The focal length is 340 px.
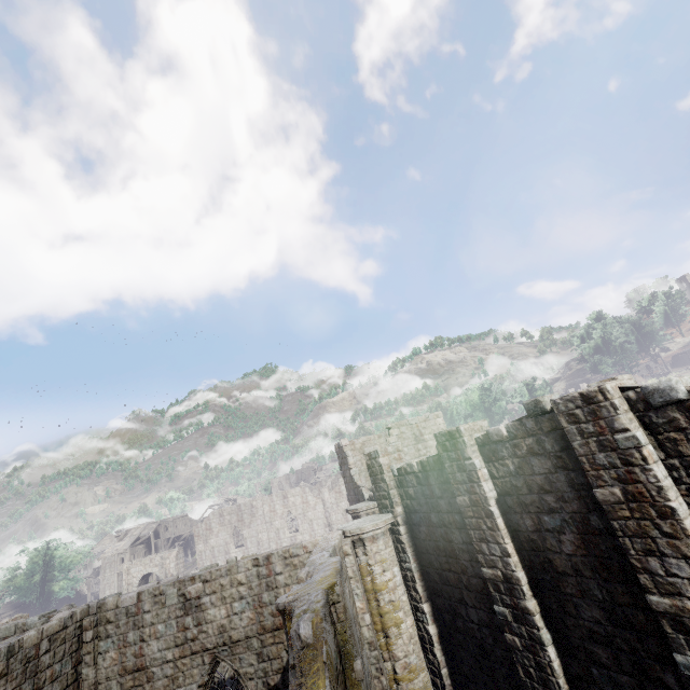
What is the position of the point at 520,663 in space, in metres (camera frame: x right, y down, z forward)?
(4.74, 8.63, 9.34)

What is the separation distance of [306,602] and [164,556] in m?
55.2

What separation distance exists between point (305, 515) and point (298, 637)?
46719 mm

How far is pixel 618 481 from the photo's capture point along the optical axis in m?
7.15

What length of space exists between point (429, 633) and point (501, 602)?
14.2ft

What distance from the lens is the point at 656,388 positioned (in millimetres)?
6820

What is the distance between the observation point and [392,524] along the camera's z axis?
14023 millimetres

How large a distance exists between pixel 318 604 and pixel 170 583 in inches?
354

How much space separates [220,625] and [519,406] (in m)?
61.9

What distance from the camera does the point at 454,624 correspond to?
469 inches

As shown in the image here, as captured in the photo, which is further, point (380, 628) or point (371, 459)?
point (371, 459)

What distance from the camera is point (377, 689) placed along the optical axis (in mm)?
11086

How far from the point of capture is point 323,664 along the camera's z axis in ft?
19.6

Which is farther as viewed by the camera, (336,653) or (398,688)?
(398,688)

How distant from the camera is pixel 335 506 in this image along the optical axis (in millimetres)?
48406

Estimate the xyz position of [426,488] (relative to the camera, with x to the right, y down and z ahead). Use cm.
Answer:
(301, 532, 1275)

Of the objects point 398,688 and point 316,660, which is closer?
point 316,660

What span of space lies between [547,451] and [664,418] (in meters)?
2.62

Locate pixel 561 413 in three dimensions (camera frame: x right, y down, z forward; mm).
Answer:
(5042, 1597, 8047)

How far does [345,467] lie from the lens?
24.7m

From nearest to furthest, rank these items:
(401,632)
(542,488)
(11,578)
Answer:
(542,488) < (401,632) < (11,578)

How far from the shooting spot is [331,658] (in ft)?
20.9

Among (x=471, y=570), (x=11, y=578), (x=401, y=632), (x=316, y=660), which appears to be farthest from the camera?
(x=11, y=578)
